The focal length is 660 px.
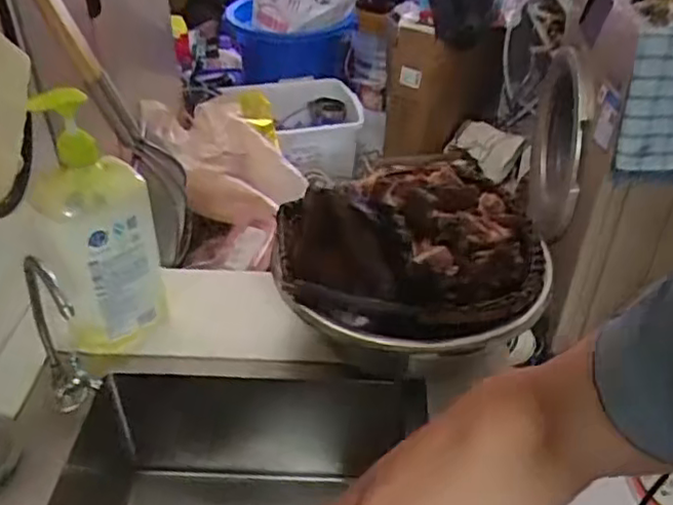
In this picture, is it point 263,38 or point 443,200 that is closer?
point 443,200

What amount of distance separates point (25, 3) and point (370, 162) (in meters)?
1.612

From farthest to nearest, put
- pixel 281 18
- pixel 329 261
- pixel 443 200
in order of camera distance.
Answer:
pixel 281 18, pixel 443 200, pixel 329 261

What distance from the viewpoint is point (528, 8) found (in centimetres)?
241.6

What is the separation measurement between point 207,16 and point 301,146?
2.592ft

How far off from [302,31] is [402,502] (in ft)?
6.037

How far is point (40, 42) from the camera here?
77.4cm

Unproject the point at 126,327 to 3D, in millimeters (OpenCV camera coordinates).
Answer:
(-237, 85, 753)

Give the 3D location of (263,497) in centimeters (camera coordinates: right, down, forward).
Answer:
(-9.1, 30.5, 82.9)

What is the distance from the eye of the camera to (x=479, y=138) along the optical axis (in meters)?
2.516

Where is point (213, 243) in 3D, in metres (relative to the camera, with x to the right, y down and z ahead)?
(-0.319, -0.023, 1.734)

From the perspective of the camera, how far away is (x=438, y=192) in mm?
723

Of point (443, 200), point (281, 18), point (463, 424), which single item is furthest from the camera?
point (281, 18)

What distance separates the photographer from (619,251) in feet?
4.833

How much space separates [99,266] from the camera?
2.263 feet

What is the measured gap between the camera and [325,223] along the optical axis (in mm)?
622

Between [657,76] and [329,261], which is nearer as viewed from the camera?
[329,261]

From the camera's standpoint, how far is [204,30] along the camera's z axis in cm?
247.1

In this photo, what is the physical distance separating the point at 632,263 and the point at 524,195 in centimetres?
60.5

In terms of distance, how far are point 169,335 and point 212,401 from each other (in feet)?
0.335

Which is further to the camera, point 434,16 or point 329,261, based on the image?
point 434,16

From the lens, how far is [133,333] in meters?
0.760

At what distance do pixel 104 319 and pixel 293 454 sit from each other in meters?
0.283
